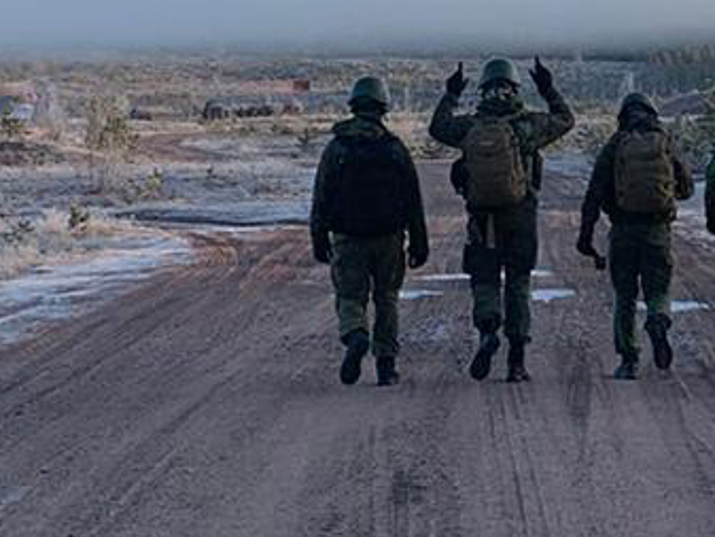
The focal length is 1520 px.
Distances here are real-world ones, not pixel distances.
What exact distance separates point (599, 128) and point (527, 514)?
204 ft

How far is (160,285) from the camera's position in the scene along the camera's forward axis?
1830 cm

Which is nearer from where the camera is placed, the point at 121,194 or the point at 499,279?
the point at 499,279

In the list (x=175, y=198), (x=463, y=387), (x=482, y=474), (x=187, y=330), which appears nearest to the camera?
(x=482, y=474)

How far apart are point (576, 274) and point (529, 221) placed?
7.11 meters

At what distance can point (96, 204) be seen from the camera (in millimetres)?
35639

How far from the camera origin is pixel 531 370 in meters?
11.2

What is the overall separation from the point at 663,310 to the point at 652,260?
0.38 metres

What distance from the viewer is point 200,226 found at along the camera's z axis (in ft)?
95.9

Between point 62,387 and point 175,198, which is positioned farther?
point 175,198

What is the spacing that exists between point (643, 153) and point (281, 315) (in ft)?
17.9

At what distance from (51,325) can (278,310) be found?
2194mm

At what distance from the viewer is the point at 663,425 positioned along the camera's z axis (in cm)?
907

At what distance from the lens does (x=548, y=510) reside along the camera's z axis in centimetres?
721

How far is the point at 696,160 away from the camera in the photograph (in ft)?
166

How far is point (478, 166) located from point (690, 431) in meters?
2.78

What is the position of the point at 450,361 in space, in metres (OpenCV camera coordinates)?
(0.72, 0.72, 11.75)

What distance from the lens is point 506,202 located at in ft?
35.3

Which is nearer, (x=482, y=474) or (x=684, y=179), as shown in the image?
(x=482, y=474)

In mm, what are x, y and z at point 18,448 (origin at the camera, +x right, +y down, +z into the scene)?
(-1946, 1041, 9223)

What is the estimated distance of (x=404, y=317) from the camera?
14.6m

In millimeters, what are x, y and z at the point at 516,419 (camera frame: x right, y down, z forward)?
(984, 932, 9399)

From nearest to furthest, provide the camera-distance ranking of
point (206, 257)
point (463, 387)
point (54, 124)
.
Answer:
point (463, 387) → point (206, 257) → point (54, 124)
